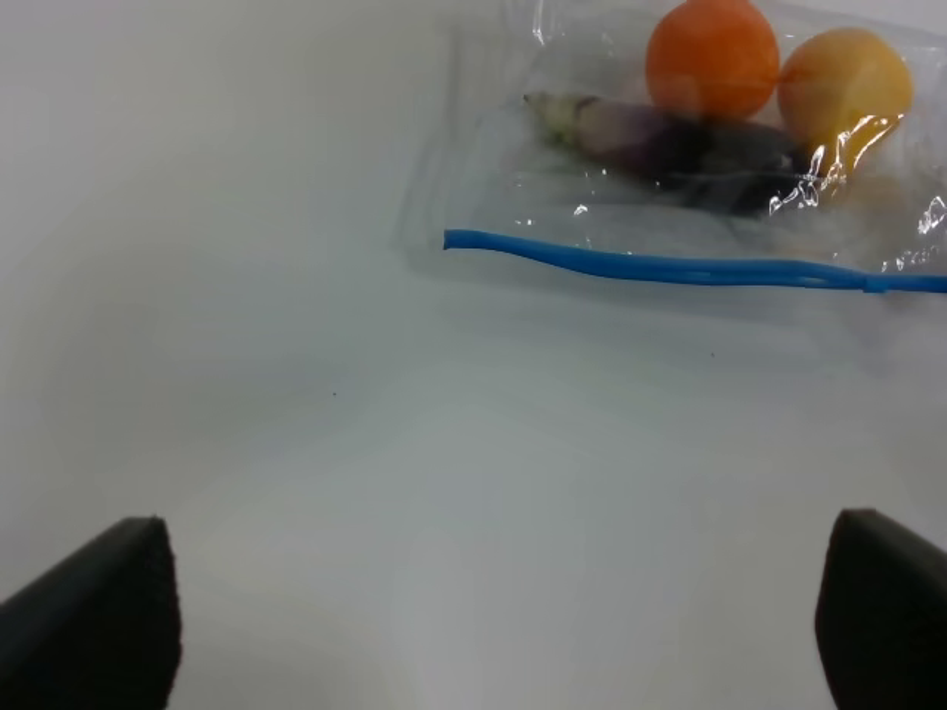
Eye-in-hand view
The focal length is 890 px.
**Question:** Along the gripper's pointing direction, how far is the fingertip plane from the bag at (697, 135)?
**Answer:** 16.1 inches

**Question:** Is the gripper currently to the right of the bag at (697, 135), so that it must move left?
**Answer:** No

